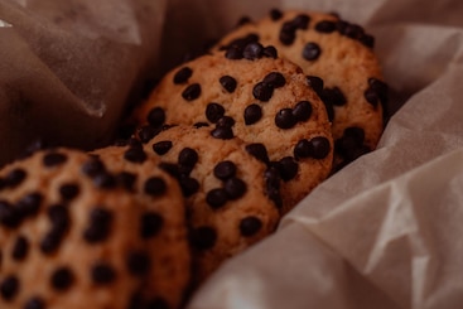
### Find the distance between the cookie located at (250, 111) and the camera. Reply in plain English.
The cookie located at (250, 111) appears at a camera distance of 386 millimetres.

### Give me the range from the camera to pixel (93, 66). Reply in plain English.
Pixel (93, 66) sits 407 millimetres from the camera.

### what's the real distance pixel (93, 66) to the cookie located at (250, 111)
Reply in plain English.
Pixel (93, 66) and the cookie located at (250, 111) are 59 millimetres apart.

